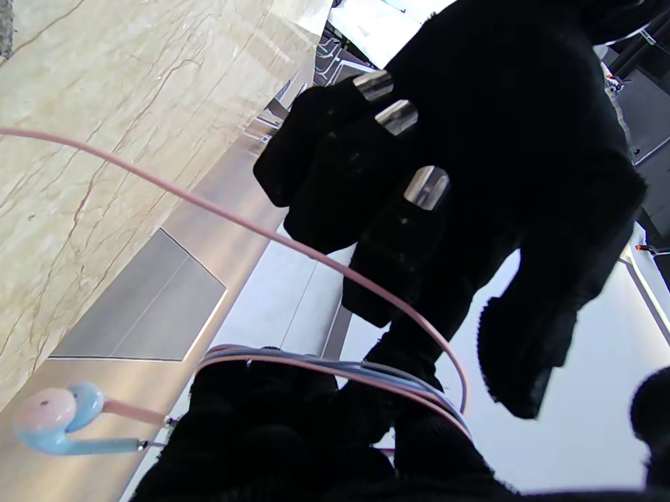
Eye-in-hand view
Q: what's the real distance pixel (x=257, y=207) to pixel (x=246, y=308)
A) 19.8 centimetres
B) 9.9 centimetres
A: A
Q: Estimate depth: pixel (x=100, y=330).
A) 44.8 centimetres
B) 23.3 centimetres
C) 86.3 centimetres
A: A
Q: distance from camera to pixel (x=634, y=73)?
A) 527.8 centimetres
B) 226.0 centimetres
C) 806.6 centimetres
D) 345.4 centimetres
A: D
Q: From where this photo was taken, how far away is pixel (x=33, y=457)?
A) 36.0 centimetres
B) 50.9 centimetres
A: A
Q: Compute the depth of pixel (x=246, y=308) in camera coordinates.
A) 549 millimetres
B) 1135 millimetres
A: A
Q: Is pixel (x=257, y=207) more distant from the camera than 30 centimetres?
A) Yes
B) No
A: A
